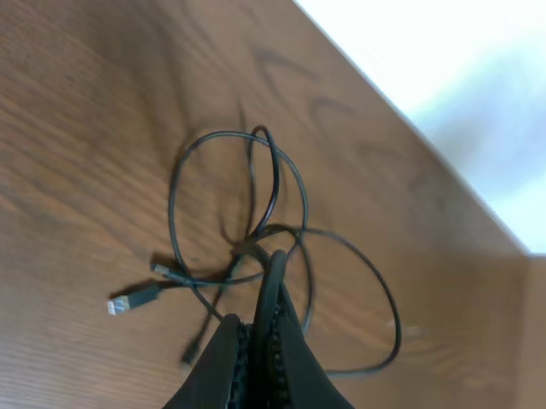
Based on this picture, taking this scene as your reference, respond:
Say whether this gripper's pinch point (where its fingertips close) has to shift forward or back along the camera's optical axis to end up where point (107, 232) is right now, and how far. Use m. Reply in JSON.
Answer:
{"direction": "forward", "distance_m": 0.196}

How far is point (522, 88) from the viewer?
0.474 m

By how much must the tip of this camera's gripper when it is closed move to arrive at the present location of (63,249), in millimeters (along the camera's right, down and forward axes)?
(-153, 0, 175)

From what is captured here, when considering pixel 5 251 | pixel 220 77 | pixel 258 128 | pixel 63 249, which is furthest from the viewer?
pixel 258 128

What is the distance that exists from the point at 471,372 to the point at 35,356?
74.0 centimetres

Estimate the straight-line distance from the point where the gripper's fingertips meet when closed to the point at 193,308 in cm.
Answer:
26.1

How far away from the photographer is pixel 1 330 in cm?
24.3

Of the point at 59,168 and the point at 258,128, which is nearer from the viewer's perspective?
the point at 59,168

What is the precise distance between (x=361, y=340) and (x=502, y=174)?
0.403 meters

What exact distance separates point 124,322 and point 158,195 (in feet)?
0.358

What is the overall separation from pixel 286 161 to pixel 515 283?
29.83 inches

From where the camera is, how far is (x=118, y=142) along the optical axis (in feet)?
0.985

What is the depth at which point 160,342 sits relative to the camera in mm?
317

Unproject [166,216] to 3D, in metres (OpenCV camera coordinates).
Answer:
(-0.095, 0.011, 0.325)

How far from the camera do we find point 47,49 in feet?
0.879

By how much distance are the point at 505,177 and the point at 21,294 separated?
732 millimetres

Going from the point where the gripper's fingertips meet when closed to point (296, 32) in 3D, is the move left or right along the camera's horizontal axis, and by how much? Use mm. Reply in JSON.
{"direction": "right", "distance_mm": 33}

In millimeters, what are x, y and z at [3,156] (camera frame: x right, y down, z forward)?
(-188, -34, 248)

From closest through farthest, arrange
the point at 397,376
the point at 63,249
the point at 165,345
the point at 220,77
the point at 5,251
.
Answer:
1. the point at 5,251
2. the point at 63,249
3. the point at 165,345
4. the point at 220,77
5. the point at 397,376

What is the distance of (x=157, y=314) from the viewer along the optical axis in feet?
1.035

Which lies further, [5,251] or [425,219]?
[425,219]

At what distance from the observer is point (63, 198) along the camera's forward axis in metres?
0.271

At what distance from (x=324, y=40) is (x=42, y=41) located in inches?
12.93

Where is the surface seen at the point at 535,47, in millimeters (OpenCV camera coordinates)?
(288, -174, 416)

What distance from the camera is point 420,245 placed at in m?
0.607

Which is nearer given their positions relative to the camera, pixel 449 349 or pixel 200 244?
pixel 200 244

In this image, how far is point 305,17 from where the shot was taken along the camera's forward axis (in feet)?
1.485
